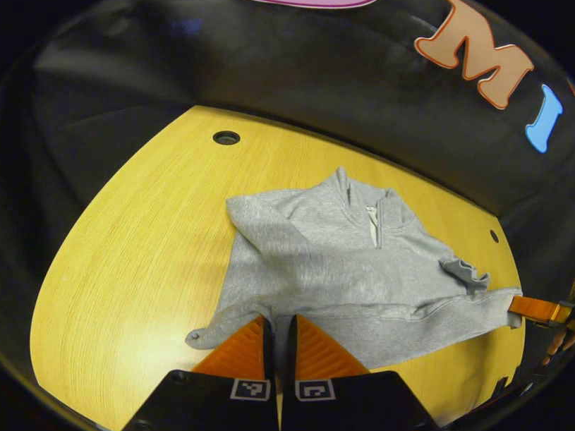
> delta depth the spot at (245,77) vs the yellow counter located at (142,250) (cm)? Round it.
About 8 cm
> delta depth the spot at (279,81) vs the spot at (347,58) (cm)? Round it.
About 6 cm
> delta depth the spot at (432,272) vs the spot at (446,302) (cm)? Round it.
About 8 cm
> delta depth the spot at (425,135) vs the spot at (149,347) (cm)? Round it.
About 20 cm
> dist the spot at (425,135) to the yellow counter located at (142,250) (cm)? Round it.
About 52 cm
